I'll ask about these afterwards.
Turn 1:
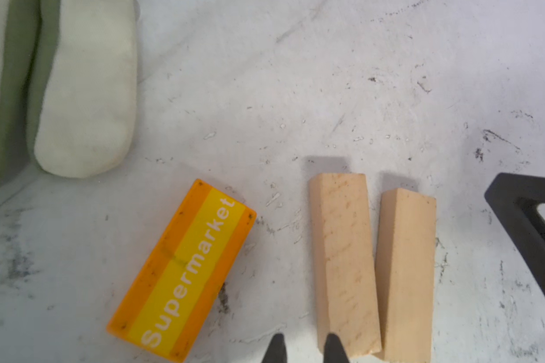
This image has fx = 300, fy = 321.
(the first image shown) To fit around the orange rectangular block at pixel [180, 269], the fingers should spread 1 inch.
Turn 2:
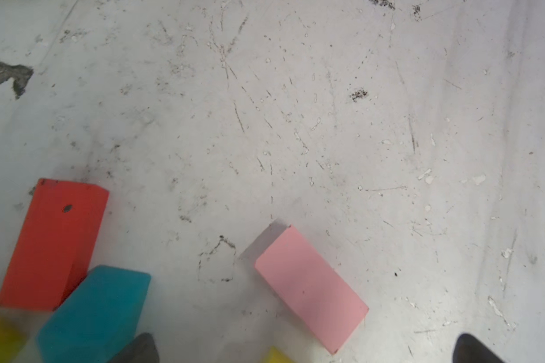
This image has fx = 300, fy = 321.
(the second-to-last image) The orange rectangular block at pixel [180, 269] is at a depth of 4 inches.
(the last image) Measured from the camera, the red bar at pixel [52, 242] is 6 inches away.
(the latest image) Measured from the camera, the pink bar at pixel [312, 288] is 6 inches away.
